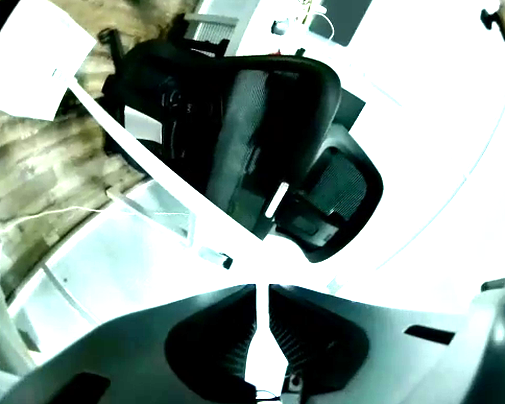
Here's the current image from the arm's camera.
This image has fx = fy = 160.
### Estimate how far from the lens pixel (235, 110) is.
13.2in

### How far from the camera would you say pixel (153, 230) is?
36.9in

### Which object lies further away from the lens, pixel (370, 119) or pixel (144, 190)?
Pixel (144, 190)

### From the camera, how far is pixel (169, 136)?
14.5in

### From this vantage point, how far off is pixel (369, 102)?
27.8in

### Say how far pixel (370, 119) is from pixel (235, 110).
35.8in

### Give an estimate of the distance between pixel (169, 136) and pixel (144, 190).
41.6in

